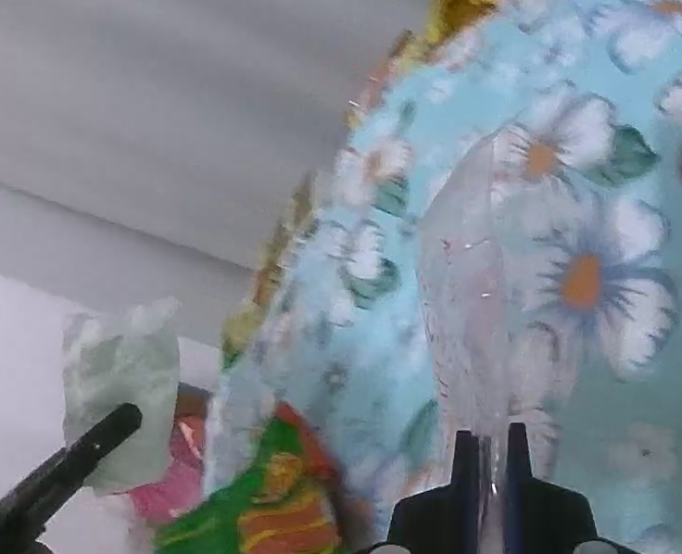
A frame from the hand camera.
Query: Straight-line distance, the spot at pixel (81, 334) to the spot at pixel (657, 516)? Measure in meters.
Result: 0.331 m
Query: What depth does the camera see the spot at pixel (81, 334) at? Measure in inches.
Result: 13.3 in
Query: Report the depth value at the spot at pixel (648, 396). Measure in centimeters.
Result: 13.6 cm
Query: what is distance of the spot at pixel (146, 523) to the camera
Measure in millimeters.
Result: 1375 mm
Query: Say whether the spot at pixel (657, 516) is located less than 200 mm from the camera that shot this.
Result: Yes
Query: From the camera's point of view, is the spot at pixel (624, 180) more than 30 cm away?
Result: No
